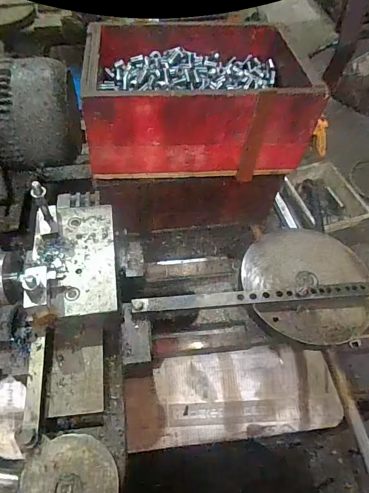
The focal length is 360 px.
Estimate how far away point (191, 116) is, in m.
0.561
